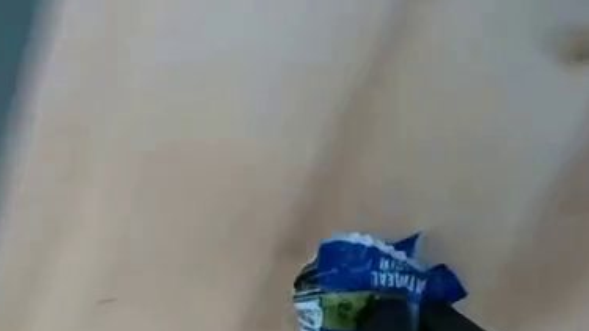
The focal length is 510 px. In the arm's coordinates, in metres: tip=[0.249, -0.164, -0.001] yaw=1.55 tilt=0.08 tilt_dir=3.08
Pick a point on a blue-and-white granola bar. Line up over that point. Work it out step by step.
Blue-and-white granola bar: at (354, 286)
Where the gripper would land: (405, 303)
Offset right in the picture: about -0.011 m
Offset up in the picture: about 0.008 m
Picture right, in the arm's axes = (cos(yaw), sin(yaw)) = (cos(1.55), sin(1.55)) = (0.021, 1.000)
Picture up, in the arm's axes = (-sin(yaw), cos(yaw)) = (-1.000, 0.021)
Move = offset right * picture right + offset up * picture up = -0.011 * (0.021, 1.000) + 0.008 * (-1.000, 0.021) = (-0.008, -0.011) m
New position = tip + move = (0.249, -0.164) + (-0.008, -0.011) = (0.241, -0.175) m
Distance to move = sqrt((-0.008)^2 + (-0.011)^2) = 0.014 m
Already lined up (within 0.02 m)? 0.014 < 0.02, so yes
